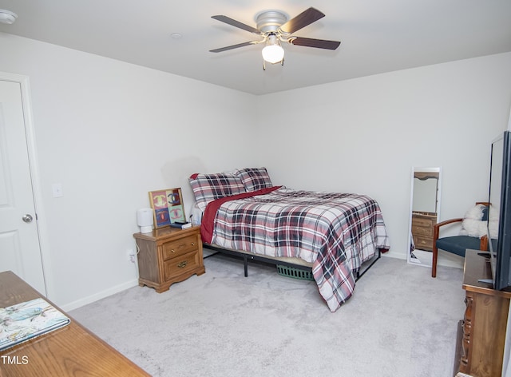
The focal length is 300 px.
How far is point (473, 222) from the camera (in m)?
3.125
